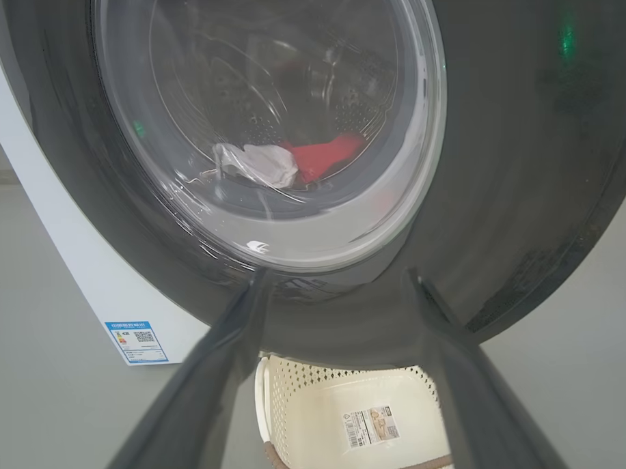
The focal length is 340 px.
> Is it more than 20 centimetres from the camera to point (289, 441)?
yes
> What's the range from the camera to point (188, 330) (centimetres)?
56.1 centimetres
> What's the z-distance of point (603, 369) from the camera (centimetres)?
59.0 centimetres
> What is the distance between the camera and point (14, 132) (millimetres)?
371 millimetres
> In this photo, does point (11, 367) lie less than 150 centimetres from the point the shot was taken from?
yes
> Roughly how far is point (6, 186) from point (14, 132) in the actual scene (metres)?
1.207 metres
